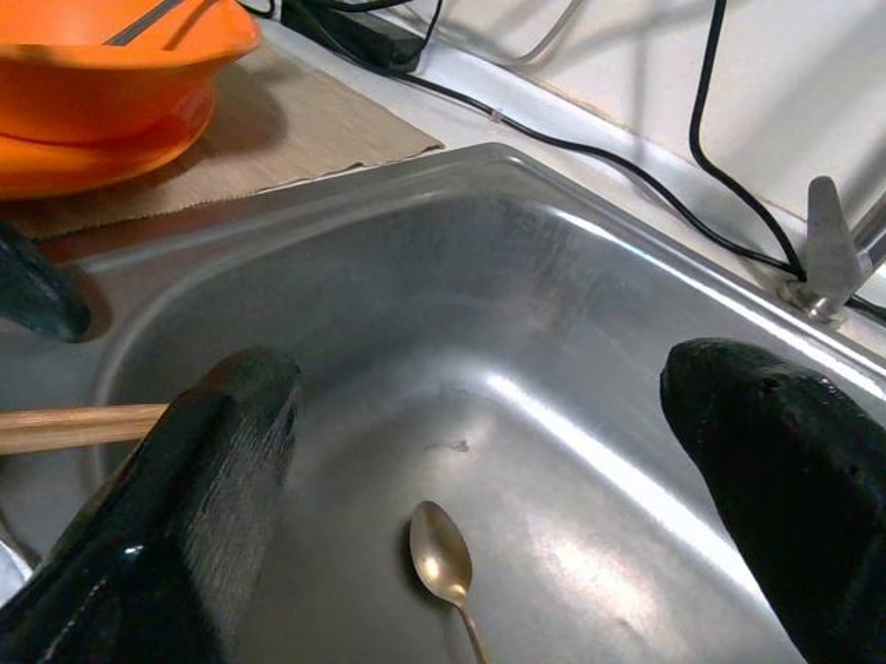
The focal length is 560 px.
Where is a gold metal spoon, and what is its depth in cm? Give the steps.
Pixel: (440, 560)
Opposite edges: (426, 589), (471, 578)
Apparent span = √((471 − 426)² + (589 − 578)²) = 46 px
Real span ≈ 3.1 cm
Depth = focal length × real span ÷ apparent span = 560 × 3.1 ÷ 46 = 37.7 cm
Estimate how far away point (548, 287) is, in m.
0.433
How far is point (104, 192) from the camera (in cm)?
24.9
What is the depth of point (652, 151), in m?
0.470
